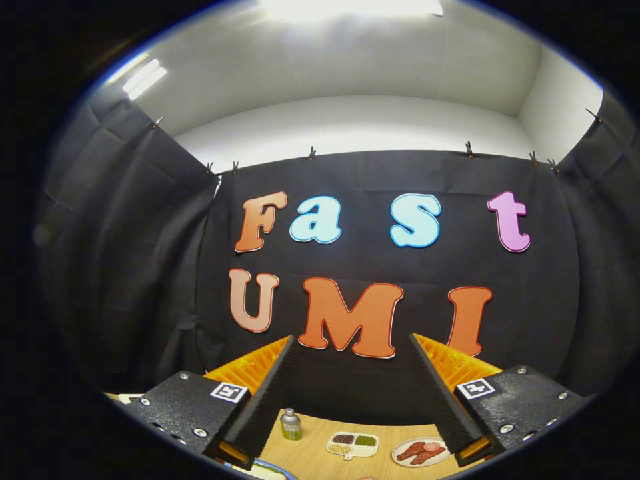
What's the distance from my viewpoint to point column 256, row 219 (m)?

Somewhere near 1.062 m.

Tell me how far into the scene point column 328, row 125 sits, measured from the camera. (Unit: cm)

Point column 328, row 125 sits about 156.7 cm away.

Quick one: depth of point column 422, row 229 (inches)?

Looks like 28.3 in.

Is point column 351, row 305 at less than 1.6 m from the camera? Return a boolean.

true

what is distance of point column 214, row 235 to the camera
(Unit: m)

Its depth is about 1.144 m.

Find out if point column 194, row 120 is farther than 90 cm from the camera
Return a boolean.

true

